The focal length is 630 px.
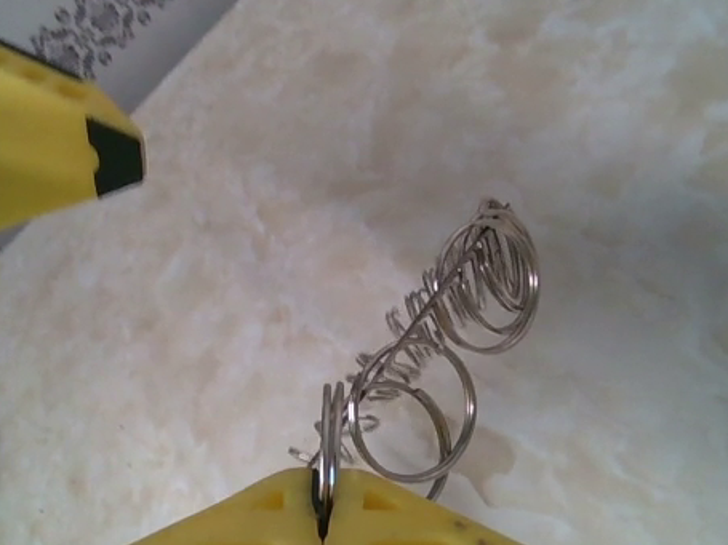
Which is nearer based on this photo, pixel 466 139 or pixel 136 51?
pixel 466 139

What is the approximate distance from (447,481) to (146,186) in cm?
38.4

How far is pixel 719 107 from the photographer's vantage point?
309 millimetres

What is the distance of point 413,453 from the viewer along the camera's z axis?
11.38 inches

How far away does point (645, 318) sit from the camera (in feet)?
0.893

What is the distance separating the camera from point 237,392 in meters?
0.359

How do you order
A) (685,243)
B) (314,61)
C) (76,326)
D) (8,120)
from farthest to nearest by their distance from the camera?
(314,61) → (76,326) → (685,243) → (8,120)

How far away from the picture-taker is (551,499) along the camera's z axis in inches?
9.92

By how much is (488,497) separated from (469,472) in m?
0.013

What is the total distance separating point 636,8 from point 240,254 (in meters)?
0.283

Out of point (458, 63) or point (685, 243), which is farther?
point (458, 63)

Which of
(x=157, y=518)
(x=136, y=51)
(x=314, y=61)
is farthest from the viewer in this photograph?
(x=136, y=51)

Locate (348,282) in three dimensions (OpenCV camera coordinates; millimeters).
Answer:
(-10, 6, 364)

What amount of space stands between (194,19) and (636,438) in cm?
61.7

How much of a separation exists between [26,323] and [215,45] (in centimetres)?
32.1

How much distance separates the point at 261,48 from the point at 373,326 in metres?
0.341

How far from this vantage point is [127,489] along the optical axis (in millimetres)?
359

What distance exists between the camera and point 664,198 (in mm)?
298

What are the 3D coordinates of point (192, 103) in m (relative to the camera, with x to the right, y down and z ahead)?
(-0.160, -0.159, 0.577)

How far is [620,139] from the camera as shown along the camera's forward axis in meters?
0.327

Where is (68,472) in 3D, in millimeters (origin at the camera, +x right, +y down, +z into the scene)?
(-190, 129, 392)

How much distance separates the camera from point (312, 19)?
548 millimetres

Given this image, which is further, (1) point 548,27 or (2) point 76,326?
(2) point 76,326
